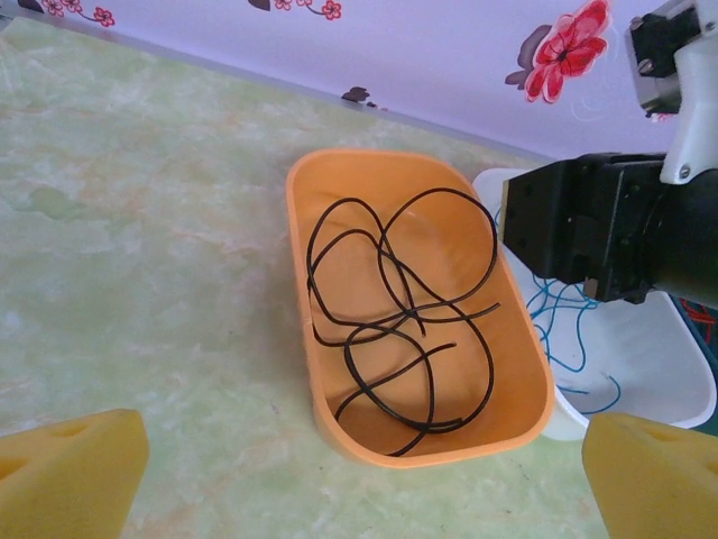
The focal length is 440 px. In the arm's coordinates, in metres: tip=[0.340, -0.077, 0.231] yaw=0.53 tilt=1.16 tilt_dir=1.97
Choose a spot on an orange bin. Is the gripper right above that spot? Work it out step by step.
Orange bin: at (301, 293)
Spot straight below the gripper: (256, 519)
Gap right in the picture ≈ 0.003 m
Gap up in the picture ≈ 0.120 m
Picture right, in the arm's axes = (cos(yaw), sin(yaw)) = (cos(0.53), sin(0.53)) = (0.863, 0.506)
Picture up, in the arm's axes = (-sin(yaw), cos(yaw)) = (-0.506, 0.863)
Move = gap right × picture right + gap up × picture up = 0.003 × (0.863, 0.506) + 0.120 × (-0.506, 0.863) = (-0.058, 0.105) m
New position = tip + move = (0.340, -0.077) + (-0.058, 0.105) = (0.282, 0.028) m
Distance to move = √((-0.058)² + 0.105²) = 0.120 m
Lined up (within 0.02 m)? 0.120 ≥ 0.02, so no
